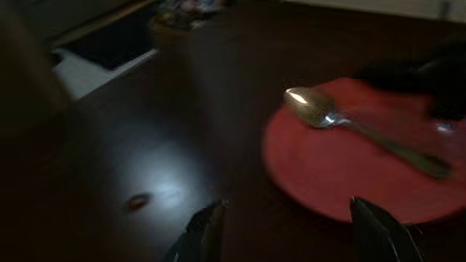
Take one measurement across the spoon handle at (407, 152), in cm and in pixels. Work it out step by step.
Actual size ≈ 12.1 cm
Endpoints: (344, 121), (450, 174)
Size in pixels = √((450 - 344)² + (174 - 121)²) = 119 px
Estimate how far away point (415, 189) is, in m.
0.29
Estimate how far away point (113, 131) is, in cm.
43.0
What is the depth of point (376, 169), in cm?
31.4
